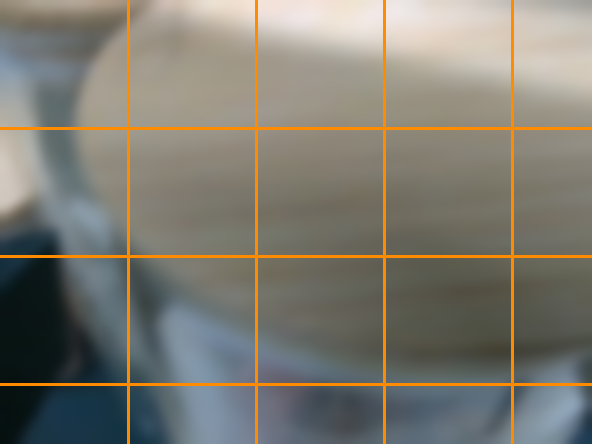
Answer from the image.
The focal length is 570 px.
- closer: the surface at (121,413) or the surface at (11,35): surface at (11,35)
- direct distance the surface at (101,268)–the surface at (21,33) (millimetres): 61
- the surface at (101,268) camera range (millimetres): 129
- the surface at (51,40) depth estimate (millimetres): 82
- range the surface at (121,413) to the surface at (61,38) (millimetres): 151
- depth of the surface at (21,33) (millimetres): 82
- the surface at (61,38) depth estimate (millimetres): 82
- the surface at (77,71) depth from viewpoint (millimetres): 87
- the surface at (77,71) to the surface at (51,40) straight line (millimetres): 6
